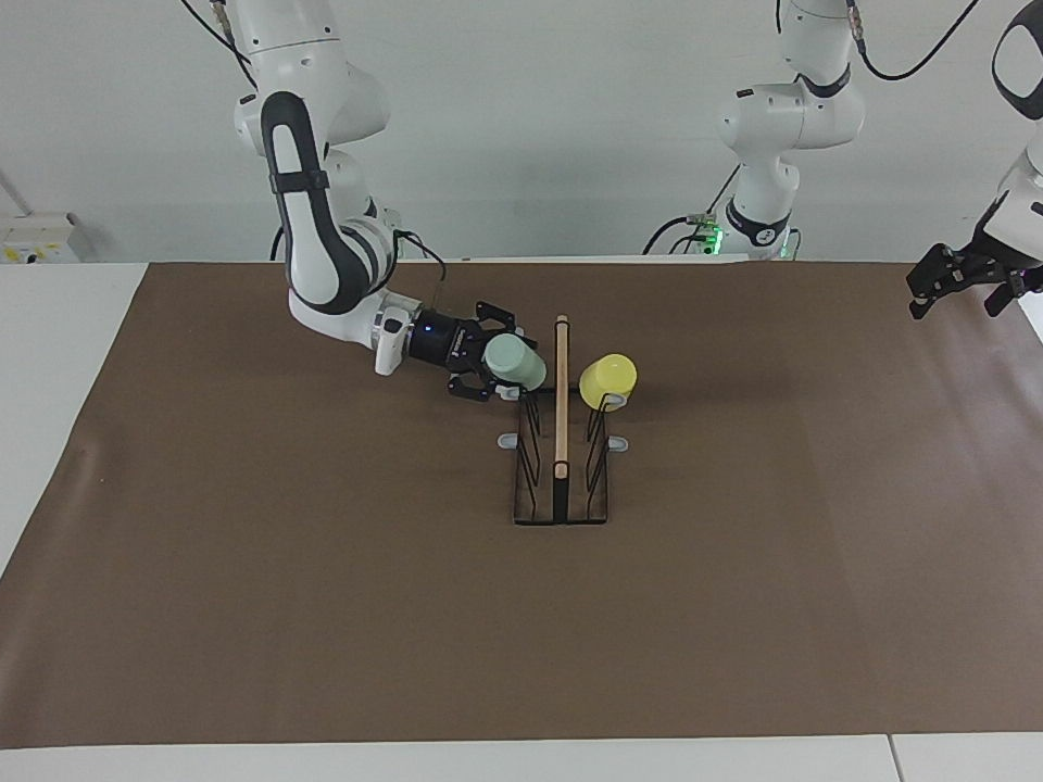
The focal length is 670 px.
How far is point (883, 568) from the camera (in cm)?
91.1
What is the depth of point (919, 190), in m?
1.92
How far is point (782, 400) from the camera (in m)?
1.07
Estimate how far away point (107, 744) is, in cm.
77.5
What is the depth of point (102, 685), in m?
0.81
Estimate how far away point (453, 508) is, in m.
0.95
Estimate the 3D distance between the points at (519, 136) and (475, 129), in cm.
11.5
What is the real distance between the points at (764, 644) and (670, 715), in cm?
15.4
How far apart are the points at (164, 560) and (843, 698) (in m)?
0.90
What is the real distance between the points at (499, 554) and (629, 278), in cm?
57.4
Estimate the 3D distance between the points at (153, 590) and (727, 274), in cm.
104.2
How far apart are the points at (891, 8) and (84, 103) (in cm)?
189.8
